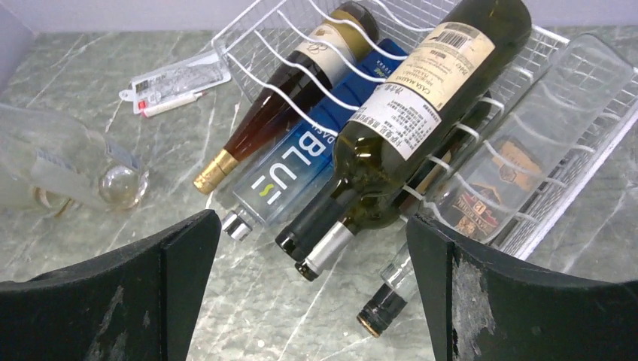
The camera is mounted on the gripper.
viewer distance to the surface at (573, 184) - 24 cm
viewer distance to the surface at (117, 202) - 47 cm
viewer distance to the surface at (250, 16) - 38 cm
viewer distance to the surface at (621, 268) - 34 cm
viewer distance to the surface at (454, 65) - 26 cm
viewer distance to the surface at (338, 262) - 39 cm
